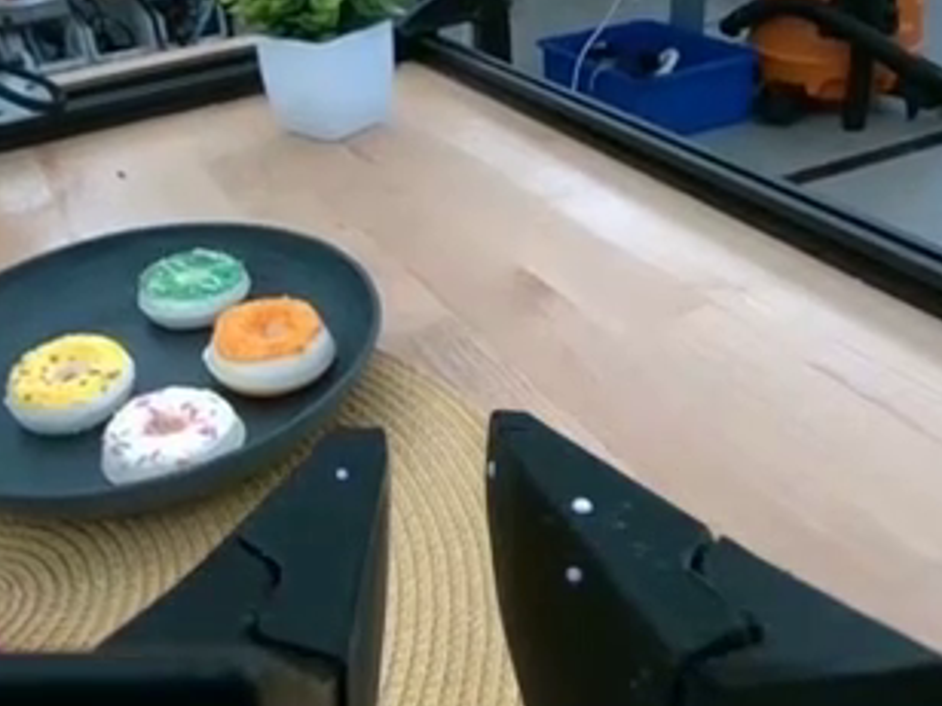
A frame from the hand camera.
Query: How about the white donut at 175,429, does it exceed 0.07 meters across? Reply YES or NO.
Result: NO
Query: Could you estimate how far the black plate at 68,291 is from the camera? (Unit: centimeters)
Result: 44.8 centimeters
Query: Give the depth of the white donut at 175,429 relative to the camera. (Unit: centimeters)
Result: 33.8 centimeters
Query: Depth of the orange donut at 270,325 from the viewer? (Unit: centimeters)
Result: 38.4 centimeters
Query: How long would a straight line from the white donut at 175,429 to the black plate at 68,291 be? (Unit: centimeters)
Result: 13.7 centimeters
